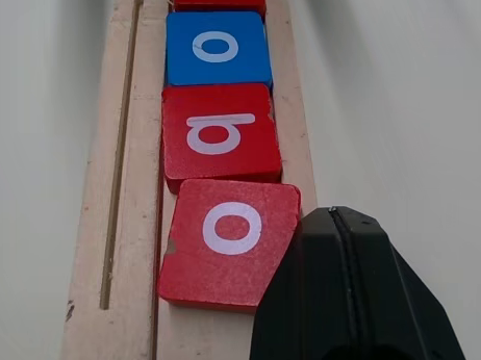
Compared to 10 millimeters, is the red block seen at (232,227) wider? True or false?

True

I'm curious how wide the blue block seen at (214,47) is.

27 millimeters

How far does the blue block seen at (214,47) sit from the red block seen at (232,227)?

54 millimeters

